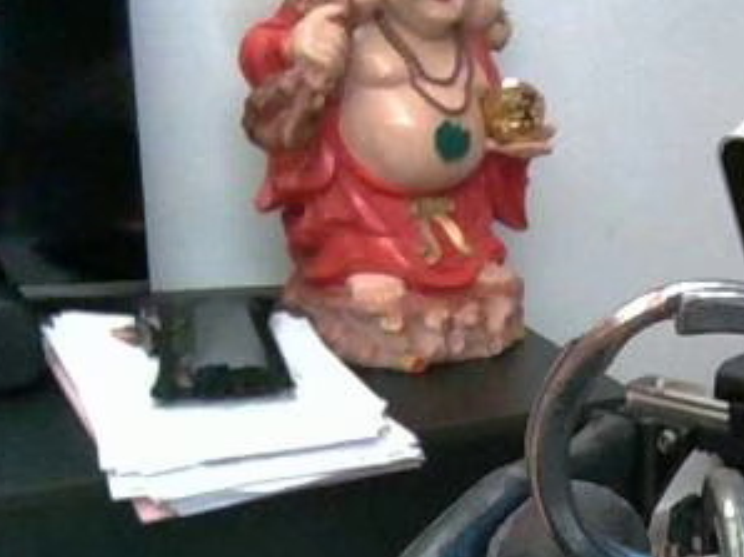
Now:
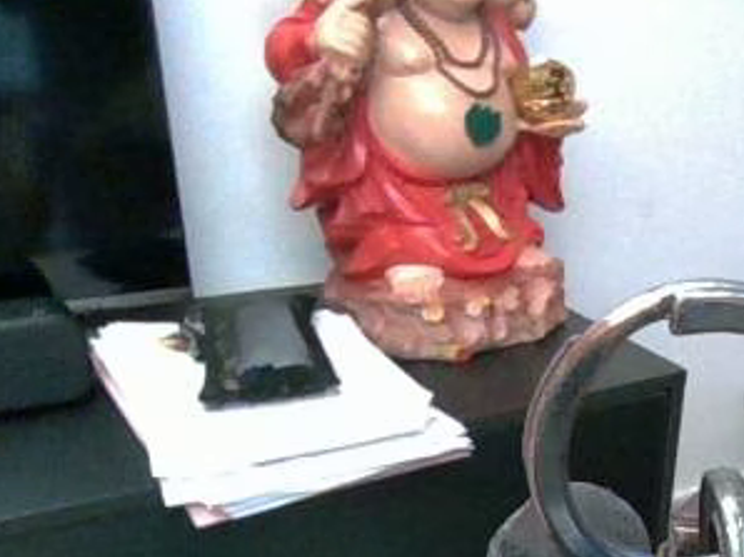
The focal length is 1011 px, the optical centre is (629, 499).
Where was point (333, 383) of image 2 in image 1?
[289, 386]
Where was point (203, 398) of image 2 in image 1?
[155, 393]
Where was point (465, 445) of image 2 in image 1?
[416, 456]
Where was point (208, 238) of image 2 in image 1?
[169, 234]
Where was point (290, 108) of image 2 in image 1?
[262, 112]
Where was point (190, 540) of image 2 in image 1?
[135, 535]
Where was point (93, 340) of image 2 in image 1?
[46, 328]
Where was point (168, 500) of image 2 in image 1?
[114, 493]
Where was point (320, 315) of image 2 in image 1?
[279, 318]
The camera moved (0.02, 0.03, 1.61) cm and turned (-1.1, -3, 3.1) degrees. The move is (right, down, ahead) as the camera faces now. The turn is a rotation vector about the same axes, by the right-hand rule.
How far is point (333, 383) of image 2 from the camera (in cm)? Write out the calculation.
Match in image 1: (289, 386)
Lens distortion: small
Without the rotation = (289, 386) rotated by (1.1, 3, -3.1) degrees = (340, 385)
Parallax in x = 340 - 333 = 7 px, too small to triangulate
Depth ~ 83.8 cm
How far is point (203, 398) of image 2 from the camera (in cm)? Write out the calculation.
Match in image 1: (155, 393)
Lens distortion: small
Without the rotation = (155, 393) rotated by (1.1, 3, -3.1) degrees = (212, 400)
Parallax in x = 212 - 203 = 9 px, too small to triangulate
Depth ~ 79.5 cm
